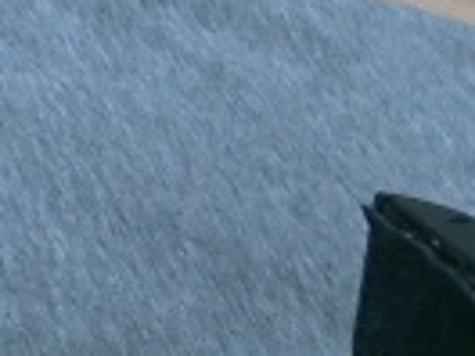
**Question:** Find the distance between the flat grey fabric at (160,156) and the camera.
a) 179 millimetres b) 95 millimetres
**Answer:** a

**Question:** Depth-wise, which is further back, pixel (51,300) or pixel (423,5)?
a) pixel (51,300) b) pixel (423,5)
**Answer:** b

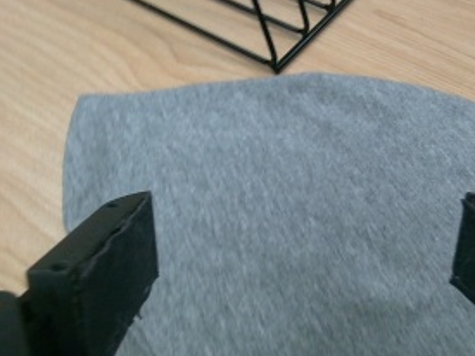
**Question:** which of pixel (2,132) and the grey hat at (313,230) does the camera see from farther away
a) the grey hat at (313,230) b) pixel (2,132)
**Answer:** b

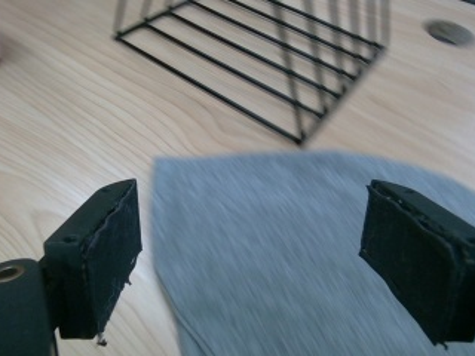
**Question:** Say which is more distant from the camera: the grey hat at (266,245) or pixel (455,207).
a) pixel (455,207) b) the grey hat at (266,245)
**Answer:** a

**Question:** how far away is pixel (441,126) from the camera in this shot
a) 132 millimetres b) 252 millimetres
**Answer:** b

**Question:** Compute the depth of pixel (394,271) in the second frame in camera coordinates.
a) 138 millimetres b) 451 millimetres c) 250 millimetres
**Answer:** a

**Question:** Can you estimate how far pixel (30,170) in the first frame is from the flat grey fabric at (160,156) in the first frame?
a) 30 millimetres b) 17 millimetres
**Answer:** a

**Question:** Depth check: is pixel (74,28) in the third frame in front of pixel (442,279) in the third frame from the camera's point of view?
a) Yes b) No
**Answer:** b

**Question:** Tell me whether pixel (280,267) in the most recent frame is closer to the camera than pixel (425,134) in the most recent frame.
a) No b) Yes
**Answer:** b

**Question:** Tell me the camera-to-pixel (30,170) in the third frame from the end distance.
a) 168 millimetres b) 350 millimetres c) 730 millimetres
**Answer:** a

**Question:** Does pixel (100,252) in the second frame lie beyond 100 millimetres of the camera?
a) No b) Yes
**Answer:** a

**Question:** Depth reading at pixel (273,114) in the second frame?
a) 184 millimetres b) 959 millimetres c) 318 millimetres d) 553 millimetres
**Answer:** a

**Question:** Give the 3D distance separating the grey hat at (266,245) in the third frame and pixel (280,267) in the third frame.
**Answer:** 14 millimetres

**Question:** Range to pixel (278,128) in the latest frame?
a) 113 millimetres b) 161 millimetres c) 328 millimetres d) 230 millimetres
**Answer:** d

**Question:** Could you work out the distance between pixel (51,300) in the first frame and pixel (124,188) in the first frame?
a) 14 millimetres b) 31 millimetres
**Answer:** b

